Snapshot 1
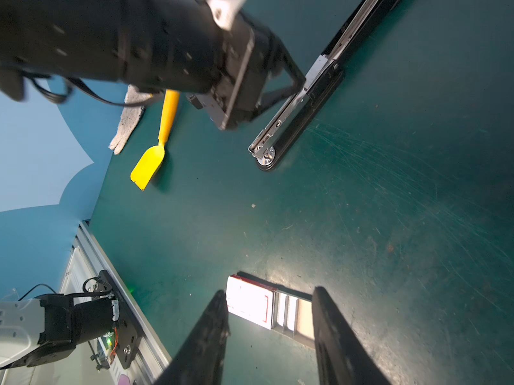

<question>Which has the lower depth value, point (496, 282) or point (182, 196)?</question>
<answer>Point (496, 282).</answer>
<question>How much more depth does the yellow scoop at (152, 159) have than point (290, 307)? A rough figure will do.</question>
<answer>0.19 meters.</answer>
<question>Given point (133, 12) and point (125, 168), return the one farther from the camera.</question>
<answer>Point (125, 168).</answer>
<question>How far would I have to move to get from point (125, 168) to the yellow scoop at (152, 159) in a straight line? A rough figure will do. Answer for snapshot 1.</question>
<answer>0.15 meters.</answer>
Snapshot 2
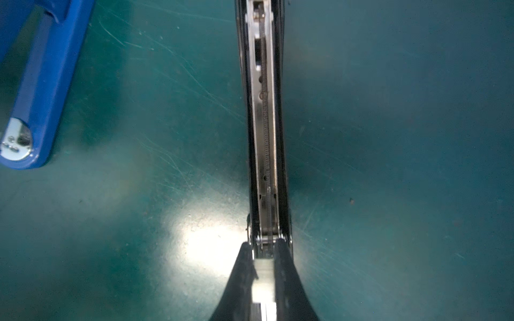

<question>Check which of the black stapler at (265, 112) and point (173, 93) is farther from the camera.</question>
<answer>Point (173, 93).</answer>
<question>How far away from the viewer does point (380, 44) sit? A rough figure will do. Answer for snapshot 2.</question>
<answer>0.12 meters.</answer>
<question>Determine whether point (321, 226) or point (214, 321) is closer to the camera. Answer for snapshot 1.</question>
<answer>Point (214, 321).</answer>
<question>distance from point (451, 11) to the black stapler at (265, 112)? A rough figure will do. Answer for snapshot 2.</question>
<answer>0.14 meters.</answer>
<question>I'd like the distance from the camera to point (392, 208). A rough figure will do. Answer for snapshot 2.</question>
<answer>0.13 meters.</answer>
